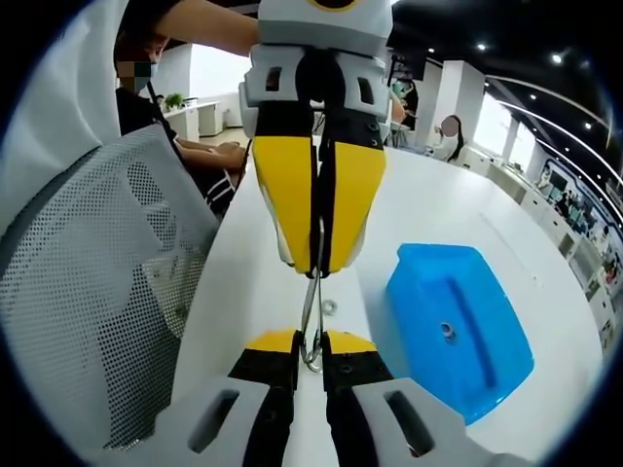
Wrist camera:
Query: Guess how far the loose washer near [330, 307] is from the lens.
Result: 7.2 inches
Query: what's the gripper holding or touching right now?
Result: a thin, shiny metal object
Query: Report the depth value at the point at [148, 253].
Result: 6.6 inches
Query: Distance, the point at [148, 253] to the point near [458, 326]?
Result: 13.5 inches
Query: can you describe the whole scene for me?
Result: a gripper with yellow and black fingers is working over a white table, with a second similar gripper facing it from above. a blue plastic tray with a small metal ring in it sits on the right, and a grey mesh chair is on the left. behind that is a bright office with a dark ceiling, white cabinets and some people.
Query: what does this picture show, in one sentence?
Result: two yellow-tipped grippers meet over a white table next to a blue tray in an office-like room.
